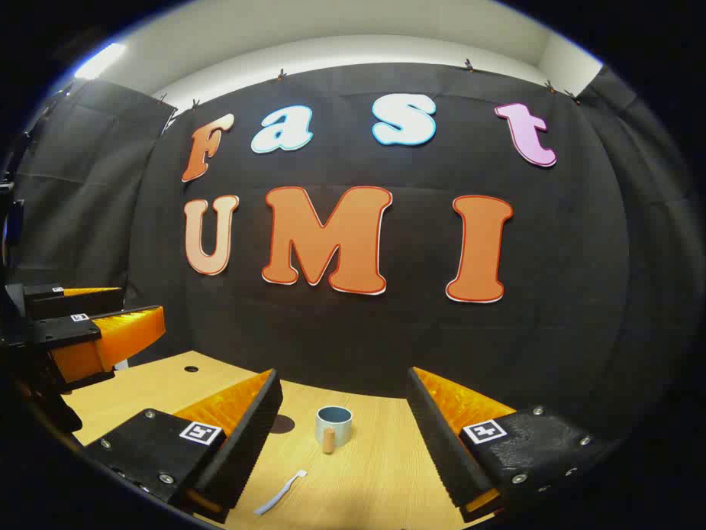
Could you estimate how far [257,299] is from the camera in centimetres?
75.1

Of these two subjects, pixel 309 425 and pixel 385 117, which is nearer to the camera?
pixel 309 425

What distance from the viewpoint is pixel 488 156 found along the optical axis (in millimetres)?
568

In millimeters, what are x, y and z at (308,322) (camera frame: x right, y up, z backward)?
(-134, -199, -715)

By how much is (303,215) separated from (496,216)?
55.3 centimetres

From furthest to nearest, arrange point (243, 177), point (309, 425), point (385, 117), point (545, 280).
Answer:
1. point (243, 177)
2. point (385, 117)
3. point (545, 280)
4. point (309, 425)

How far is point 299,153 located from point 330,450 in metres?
0.920

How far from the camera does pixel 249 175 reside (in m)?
0.740

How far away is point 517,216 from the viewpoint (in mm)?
558

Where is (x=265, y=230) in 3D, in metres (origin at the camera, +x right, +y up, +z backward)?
(-0.277, 0.126, -0.731)

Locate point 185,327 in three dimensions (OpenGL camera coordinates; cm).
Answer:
(-73.7, -31.1, -85.8)

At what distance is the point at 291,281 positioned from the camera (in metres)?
0.717

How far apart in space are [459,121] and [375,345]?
0.820m

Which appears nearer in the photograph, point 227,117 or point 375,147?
point 375,147

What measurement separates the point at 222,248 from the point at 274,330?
1.223 feet

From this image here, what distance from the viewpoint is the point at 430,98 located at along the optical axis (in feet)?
1.938

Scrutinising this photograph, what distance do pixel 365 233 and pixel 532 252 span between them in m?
0.488

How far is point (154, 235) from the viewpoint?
31.21 inches

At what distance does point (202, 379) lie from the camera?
0.622 meters

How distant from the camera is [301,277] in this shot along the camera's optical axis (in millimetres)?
711

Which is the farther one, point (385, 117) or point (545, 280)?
point (385, 117)

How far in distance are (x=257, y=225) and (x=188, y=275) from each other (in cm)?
41.2

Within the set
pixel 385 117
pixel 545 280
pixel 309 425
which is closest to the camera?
pixel 309 425
